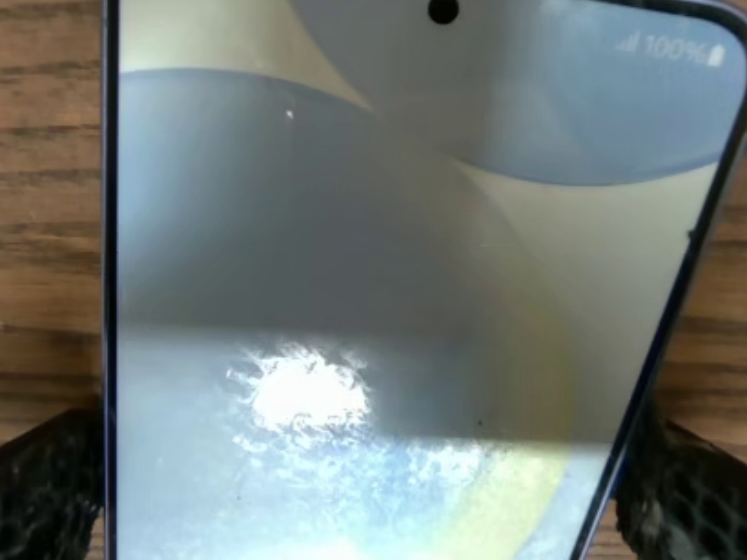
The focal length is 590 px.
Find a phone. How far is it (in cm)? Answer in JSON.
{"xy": [427, 134], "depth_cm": 7.3}
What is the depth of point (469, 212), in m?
0.076
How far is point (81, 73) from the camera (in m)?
0.074
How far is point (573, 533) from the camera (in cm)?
9.6
